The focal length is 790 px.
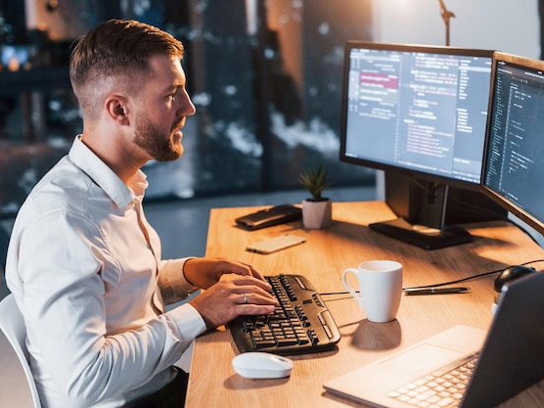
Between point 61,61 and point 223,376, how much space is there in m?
4.45

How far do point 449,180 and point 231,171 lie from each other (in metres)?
3.94

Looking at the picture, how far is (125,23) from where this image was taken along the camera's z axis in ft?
5.46

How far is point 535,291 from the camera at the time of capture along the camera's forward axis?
1084mm

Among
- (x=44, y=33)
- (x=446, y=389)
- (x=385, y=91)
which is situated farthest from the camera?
(x=44, y=33)

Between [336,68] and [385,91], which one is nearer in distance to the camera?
[385,91]

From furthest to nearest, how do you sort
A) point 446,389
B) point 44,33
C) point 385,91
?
1. point 44,33
2. point 385,91
3. point 446,389

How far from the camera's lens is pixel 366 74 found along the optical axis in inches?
88.0

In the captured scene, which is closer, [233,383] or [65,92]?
[233,383]

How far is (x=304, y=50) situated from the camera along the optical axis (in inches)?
228

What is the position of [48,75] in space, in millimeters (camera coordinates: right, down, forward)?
(-1503, -862, 5314)

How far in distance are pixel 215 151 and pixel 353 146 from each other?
3592mm

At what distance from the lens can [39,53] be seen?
5.30m

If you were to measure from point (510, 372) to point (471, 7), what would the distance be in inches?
94.4

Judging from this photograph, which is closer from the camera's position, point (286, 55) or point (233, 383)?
point (233, 383)

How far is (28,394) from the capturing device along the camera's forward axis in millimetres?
2939

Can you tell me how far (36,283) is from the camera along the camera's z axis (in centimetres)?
138

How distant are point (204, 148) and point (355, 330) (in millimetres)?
4436

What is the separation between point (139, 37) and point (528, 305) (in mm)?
946

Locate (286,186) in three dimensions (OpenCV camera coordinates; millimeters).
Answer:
(106, -132, 5917)

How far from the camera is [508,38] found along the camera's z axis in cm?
326

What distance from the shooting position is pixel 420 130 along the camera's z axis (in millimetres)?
2119

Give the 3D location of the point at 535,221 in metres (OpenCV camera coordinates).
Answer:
(0.54, 0.04, 1.62)
